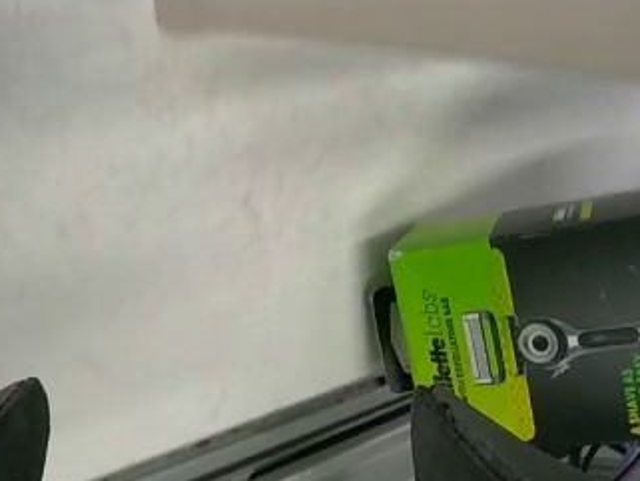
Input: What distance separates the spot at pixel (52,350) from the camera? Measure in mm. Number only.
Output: 283
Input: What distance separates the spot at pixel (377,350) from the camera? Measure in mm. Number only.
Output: 399
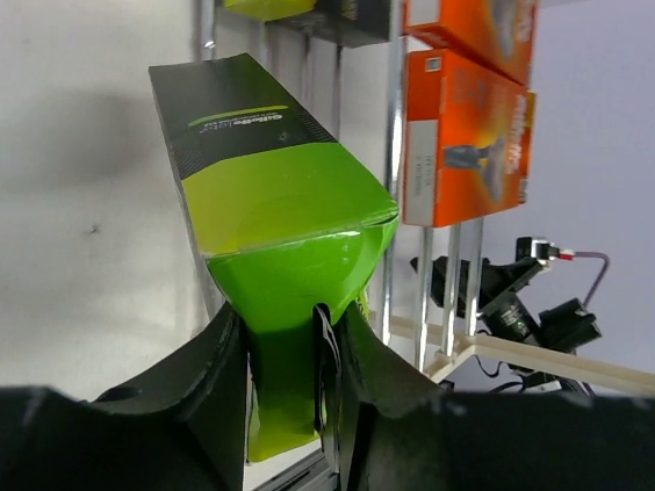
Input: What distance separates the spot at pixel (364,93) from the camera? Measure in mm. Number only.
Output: 587
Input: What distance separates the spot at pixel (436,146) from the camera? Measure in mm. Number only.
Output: 259
